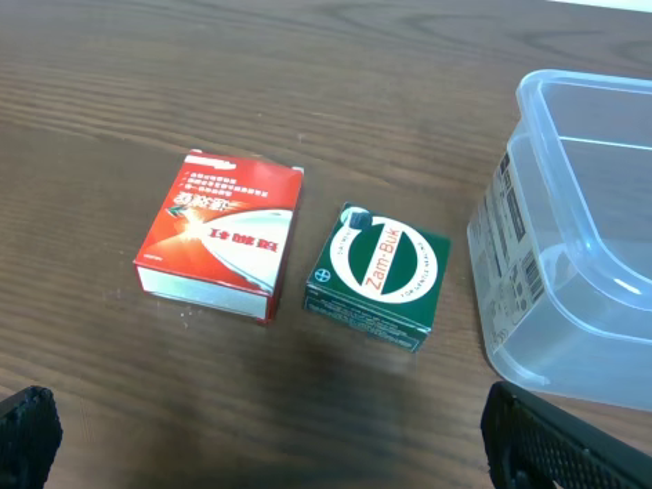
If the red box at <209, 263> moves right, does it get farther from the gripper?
no
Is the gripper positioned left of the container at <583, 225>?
yes
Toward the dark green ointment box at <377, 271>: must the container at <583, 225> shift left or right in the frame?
left
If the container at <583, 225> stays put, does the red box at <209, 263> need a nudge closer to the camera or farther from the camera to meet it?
closer
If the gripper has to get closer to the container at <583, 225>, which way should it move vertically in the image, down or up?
up
